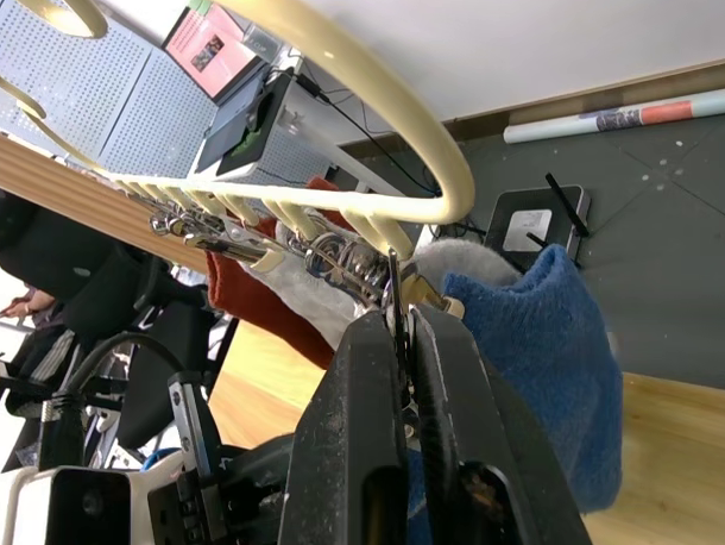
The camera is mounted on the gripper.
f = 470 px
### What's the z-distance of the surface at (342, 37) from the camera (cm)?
about 6.8 centimeters

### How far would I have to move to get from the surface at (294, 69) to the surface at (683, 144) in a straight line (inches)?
about 33.4 inches

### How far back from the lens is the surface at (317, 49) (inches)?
about 2.7 inches

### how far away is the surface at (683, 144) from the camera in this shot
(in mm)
about 968 millimeters

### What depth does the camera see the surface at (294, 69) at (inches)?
about 40.0 inches

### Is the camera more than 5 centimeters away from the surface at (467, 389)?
yes

